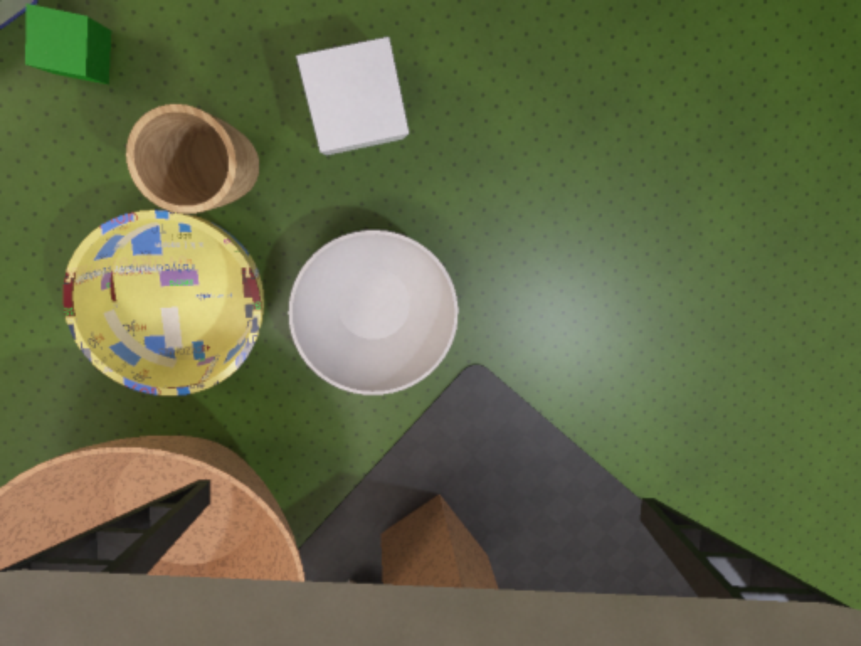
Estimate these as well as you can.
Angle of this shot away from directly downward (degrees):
15
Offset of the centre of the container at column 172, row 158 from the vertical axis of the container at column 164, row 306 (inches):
3.3
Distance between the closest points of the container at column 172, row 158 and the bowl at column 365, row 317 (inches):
2.0
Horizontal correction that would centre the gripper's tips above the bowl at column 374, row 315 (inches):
0.4
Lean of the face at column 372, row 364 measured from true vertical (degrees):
44
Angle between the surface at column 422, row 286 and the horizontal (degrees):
42
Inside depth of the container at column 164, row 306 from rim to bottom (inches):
1.5
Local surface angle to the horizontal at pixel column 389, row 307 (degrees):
0
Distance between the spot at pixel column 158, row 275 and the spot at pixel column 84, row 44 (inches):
5.1
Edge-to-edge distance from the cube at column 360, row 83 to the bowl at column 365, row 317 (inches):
1.8
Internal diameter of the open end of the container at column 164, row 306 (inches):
3.9
